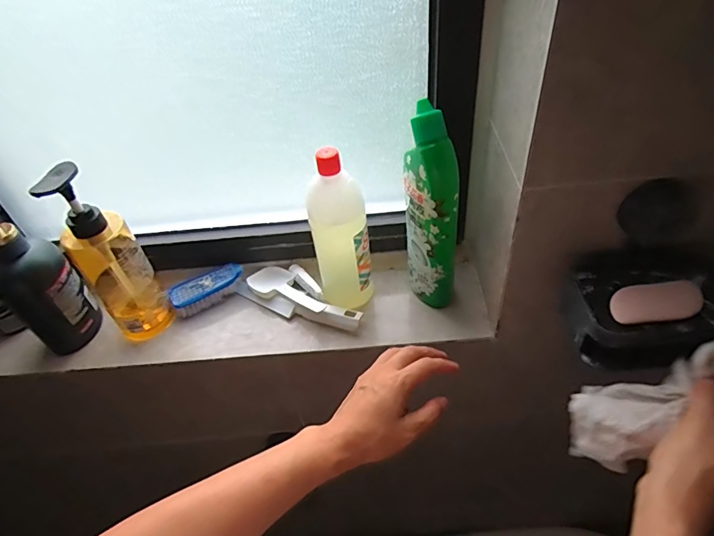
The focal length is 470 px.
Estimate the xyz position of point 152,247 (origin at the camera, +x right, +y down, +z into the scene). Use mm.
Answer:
(-263, -26, 600)

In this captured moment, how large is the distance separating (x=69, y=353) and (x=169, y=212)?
0.22 metres

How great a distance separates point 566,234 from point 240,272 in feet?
1.28

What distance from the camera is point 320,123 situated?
519 millimetres

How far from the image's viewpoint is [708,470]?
30.4 centimetres

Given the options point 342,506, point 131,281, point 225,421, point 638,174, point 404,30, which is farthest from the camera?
point 342,506

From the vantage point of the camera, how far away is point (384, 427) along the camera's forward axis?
1.342 ft

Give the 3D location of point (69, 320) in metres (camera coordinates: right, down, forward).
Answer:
(-0.336, 0.062, 0.546)

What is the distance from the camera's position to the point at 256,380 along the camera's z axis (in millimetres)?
584

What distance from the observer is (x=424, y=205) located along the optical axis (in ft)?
1.54

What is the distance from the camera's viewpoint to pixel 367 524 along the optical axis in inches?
43.05

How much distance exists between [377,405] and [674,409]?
0.23 metres

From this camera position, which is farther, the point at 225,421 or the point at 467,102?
the point at 225,421

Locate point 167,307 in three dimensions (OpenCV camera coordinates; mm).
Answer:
(-238, 49, 587)

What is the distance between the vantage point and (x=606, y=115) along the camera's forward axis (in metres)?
0.35

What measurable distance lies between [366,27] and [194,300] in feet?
1.22

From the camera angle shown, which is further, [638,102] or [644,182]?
[644,182]

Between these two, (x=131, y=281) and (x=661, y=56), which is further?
(x=131, y=281)

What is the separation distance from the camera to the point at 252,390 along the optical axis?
0.60 metres

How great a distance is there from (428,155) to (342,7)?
15.8 cm

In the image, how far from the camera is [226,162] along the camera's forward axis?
612 mm

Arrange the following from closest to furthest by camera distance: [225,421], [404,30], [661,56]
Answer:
[661,56] < [404,30] < [225,421]

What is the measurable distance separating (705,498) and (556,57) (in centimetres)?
30.3
